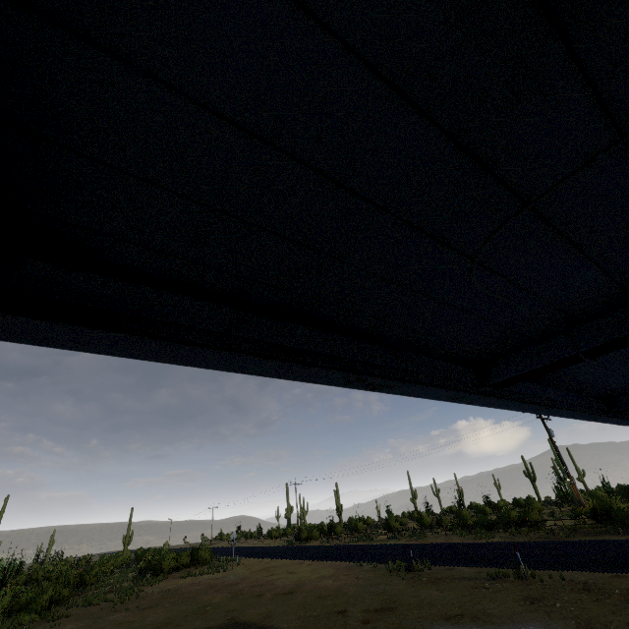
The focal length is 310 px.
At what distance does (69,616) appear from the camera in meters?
19.0

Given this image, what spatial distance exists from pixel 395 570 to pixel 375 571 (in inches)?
48.5

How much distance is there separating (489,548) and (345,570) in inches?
365

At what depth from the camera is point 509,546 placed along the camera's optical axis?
64.5ft

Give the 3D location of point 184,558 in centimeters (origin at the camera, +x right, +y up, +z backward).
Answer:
(-1284, -2409, -3102)

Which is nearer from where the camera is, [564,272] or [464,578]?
[564,272]

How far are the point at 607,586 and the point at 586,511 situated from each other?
16693 millimetres

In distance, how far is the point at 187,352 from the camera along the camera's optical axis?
1.51m

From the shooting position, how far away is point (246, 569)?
26.6 m

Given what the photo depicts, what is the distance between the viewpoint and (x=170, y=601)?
61.5ft

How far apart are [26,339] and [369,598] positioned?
17.5 meters

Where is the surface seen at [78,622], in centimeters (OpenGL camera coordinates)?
(-1298, -1691, -1727)

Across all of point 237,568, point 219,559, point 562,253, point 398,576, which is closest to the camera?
point 562,253

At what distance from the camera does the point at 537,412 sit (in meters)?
3.65

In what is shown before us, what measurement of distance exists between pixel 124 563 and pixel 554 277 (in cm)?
6582

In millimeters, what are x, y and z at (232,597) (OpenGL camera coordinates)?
(-4575, -15751, -17531)

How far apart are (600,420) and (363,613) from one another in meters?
12.1

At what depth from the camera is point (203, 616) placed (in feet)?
47.4

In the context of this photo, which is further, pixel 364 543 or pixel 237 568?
pixel 364 543

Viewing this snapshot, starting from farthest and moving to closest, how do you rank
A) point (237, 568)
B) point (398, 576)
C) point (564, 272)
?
point (237, 568), point (398, 576), point (564, 272)

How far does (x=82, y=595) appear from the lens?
26906 millimetres

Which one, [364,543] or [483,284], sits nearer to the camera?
[483,284]

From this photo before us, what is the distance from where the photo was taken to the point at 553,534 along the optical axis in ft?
70.1
